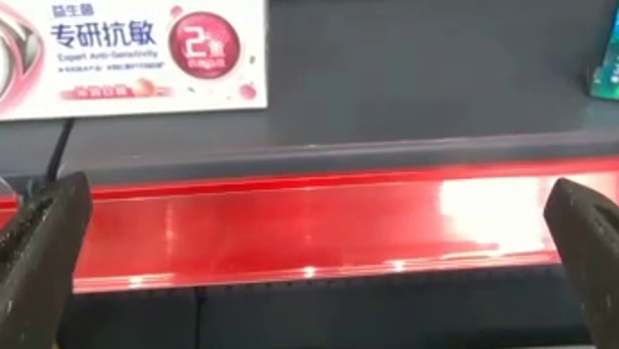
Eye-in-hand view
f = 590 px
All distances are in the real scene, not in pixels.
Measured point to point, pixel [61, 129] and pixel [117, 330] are 19 inches apart.
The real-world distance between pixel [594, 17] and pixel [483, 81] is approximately 4 inches.
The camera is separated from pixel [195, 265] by 9 inches.
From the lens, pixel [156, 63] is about 9 inches away.
